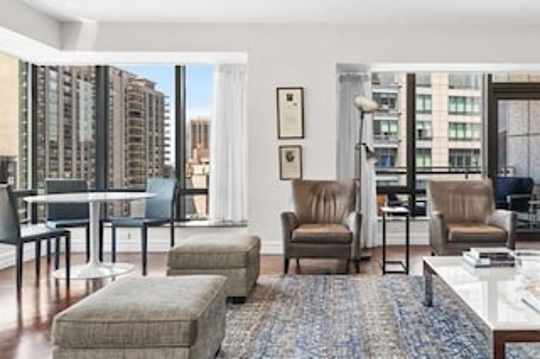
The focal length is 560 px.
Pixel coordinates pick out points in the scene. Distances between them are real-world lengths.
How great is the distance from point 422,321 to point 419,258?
2510 mm

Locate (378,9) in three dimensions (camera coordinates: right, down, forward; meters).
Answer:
(1.15, -1.79, 5.79)

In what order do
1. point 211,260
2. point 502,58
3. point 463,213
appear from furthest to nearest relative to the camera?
point 502,58 > point 463,213 > point 211,260

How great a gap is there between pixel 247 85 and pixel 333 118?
107 cm

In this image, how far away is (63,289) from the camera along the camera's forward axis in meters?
4.91

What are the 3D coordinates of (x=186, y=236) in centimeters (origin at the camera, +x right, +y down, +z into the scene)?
(-100, 71, 717)

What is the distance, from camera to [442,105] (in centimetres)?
735

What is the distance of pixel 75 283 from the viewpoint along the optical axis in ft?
16.8

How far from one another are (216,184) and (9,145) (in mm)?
2308

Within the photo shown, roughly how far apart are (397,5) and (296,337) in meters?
3.78

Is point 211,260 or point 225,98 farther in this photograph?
point 225,98

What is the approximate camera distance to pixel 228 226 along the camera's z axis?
7.09m

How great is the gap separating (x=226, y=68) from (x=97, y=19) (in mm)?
1540

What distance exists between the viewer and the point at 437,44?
21.0 ft

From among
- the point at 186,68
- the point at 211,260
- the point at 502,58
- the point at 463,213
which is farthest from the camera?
the point at 186,68

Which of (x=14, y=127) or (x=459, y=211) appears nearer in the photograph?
(x=459, y=211)

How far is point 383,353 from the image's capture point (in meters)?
2.97

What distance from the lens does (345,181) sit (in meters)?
5.62

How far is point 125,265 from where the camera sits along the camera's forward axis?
5.78m

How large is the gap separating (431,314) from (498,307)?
1.14 meters

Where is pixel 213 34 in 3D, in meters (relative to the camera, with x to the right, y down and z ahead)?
(-0.62, -1.67, 6.57)

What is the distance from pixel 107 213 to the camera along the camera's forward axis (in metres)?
7.01

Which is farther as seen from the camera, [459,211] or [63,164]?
[63,164]
